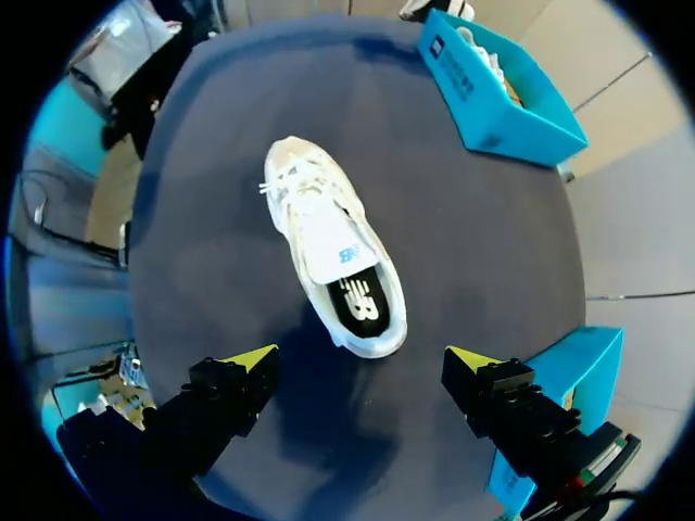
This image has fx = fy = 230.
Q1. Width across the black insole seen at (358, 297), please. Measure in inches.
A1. 1.9in

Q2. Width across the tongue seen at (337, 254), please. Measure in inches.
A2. 2.0in

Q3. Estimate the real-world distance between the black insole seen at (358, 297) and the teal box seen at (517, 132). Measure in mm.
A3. 380mm

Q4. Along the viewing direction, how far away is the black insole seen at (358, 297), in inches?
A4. 8.1in

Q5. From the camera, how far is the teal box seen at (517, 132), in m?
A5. 0.276m

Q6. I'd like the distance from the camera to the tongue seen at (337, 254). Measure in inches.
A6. 7.9in

